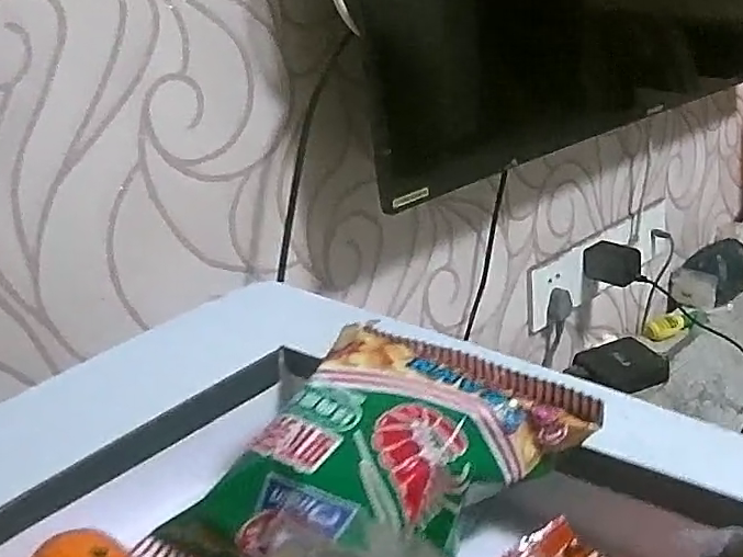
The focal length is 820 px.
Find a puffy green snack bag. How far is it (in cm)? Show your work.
Position in the image: (395, 435)
Opposite edges: (295, 397), (454, 544)
Size in the image = sqrt((454 - 295)^2 + (544 - 397)^2) = 217 px
Actual size: about 7.1 cm
Depth = focal length * actual size / size in the image = 820 * 7.1 / 217 = 26.8 cm
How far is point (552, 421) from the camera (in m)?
0.267
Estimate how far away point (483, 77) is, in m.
0.694
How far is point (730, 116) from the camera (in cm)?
122.8
